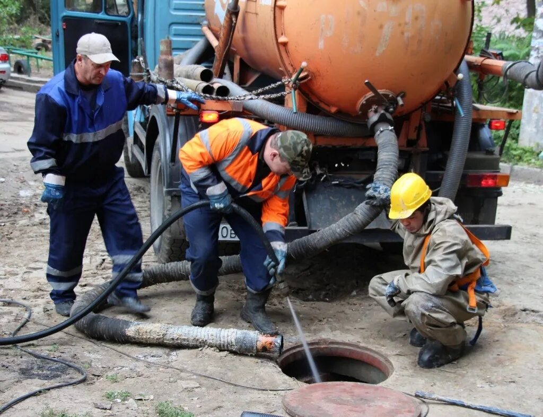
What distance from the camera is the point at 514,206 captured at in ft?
25.6

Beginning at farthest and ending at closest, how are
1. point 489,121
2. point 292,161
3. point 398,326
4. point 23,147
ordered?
point 23,147
point 489,121
point 398,326
point 292,161

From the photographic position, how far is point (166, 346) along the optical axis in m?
3.96

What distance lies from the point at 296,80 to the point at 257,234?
0.98 metres

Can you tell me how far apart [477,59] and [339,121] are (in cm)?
159

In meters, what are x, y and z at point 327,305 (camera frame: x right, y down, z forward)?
(0.41, 0.71, 4.84)

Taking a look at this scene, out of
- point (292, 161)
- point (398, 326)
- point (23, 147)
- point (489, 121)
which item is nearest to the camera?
point (292, 161)

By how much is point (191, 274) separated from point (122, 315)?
1.85 ft

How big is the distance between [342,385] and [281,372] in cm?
39

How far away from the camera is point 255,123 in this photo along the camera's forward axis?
398 centimetres

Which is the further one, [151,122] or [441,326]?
[151,122]

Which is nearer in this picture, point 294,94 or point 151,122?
point 294,94

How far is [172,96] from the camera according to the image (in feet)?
14.2

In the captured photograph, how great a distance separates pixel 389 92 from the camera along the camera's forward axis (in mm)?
4055

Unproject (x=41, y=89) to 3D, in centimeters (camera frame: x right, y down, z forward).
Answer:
(-135, -69, 388)

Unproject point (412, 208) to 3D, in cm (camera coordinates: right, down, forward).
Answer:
(77, 0, 362)

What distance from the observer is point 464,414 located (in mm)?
3289

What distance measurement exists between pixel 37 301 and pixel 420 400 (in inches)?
105

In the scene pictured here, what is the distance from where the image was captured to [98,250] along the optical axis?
229 inches

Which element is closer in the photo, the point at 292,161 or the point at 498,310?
the point at 292,161

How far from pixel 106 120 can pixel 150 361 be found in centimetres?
146

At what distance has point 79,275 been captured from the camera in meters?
4.39

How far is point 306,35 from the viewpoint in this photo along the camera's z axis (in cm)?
396
